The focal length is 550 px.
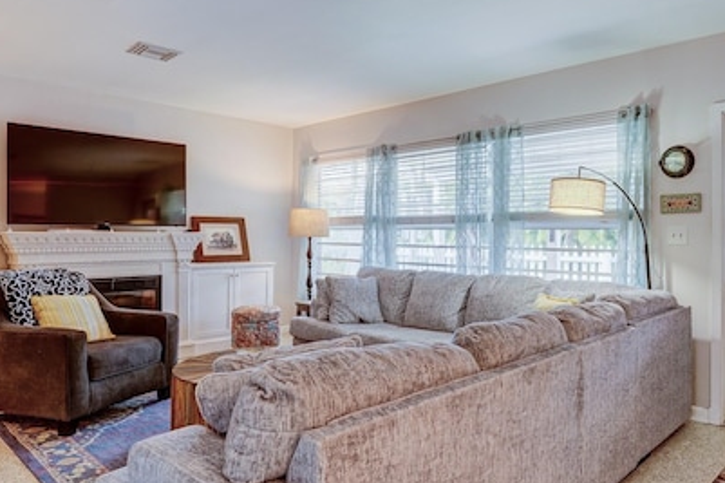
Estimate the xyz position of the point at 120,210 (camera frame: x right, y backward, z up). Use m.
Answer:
(-2.14, -5.28, 0.29)

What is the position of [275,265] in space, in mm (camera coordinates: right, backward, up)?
(-927, -6316, -249)

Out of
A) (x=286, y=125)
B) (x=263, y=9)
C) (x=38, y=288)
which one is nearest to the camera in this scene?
(x=263, y=9)

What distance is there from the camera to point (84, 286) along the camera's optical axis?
14.1ft

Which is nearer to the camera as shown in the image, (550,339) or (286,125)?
(550,339)

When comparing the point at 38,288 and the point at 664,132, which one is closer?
the point at 664,132

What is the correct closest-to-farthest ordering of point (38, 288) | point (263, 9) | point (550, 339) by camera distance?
point (550, 339) < point (263, 9) < point (38, 288)

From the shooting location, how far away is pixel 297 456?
1.27 m

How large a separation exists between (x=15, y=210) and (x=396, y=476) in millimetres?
4481

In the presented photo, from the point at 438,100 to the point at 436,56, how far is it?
1.08 metres

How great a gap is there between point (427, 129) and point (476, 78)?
79 centimetres

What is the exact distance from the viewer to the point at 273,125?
640cm

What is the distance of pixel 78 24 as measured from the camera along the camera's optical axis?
139 inches

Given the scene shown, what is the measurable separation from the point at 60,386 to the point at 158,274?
1.98 metres

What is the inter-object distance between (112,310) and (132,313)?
0.59ft

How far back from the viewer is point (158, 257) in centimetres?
532

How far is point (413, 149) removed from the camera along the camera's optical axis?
16.7ft

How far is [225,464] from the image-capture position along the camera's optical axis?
1341mm

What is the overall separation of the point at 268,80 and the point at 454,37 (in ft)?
5.98

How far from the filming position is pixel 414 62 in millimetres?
3960

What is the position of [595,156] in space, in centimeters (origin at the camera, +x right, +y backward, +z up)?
(170, -375, 62)

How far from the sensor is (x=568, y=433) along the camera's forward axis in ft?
6.63

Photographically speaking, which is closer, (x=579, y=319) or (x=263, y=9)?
(x=579, y=319)
